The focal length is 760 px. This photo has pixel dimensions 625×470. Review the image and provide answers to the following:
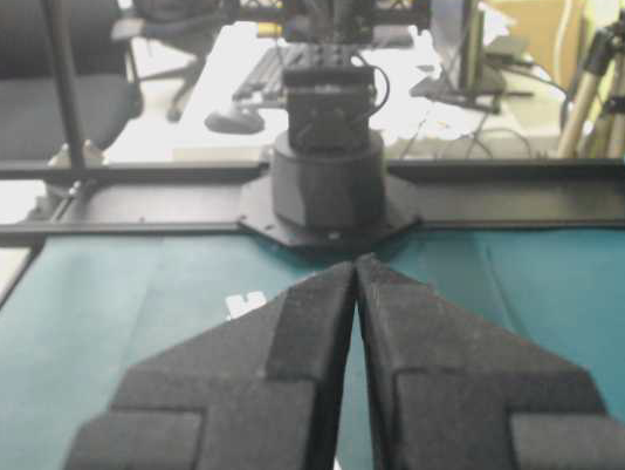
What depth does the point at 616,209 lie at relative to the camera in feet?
2.44

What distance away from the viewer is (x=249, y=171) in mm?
813

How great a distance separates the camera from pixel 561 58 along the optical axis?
2182 mm

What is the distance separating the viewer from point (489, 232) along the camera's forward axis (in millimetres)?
692

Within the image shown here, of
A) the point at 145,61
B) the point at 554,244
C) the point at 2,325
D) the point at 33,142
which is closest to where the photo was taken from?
the point at 2,325

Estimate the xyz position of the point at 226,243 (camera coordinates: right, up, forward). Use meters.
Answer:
(-0.077, -0.007, 0.681)

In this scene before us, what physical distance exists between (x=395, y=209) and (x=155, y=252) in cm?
22.0

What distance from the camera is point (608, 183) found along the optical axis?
79.9 centimetres

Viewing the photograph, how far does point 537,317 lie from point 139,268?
32.9 cm

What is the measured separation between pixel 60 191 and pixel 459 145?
2.051 feet

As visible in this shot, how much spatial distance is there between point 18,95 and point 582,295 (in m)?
1.72

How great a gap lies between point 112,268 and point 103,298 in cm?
4.5

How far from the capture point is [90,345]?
556 millimetres

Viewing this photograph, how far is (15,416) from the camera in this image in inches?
19.25

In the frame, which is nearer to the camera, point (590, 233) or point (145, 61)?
point (590, 233)

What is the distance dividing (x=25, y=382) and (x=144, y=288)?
0.13m

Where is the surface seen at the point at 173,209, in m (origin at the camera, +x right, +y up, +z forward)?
(-0.136, 0.025, 0.753)

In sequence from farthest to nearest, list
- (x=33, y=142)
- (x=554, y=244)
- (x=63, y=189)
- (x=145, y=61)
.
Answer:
(x=145, y=61) → (x=33, y=142) → (x=63, y=189) → (x=554, y=244)

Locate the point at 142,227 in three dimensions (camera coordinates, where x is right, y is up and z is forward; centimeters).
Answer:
(-15.7, 0.6, 70.5)

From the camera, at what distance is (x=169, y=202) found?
766mm

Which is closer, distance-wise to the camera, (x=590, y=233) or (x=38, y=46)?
(x=590, y=233)

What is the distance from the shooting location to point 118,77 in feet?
6.85

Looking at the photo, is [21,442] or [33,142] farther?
[33,142]
